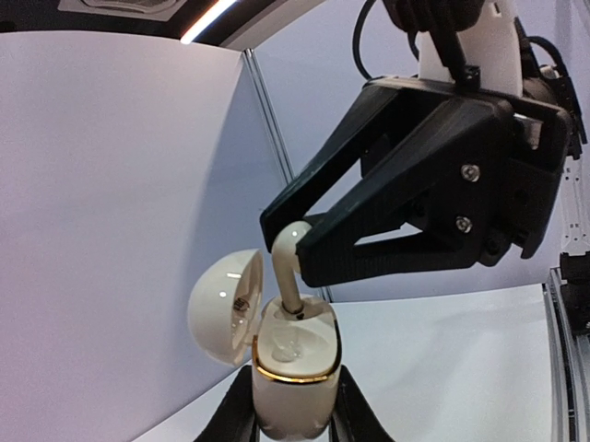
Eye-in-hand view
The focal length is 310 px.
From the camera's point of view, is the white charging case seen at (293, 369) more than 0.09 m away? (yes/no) No
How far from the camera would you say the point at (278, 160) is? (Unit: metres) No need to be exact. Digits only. 1.05
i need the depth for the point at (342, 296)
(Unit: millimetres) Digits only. 1035
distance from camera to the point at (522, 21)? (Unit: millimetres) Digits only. 516
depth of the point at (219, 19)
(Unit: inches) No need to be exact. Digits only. 86
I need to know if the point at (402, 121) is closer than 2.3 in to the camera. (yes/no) No
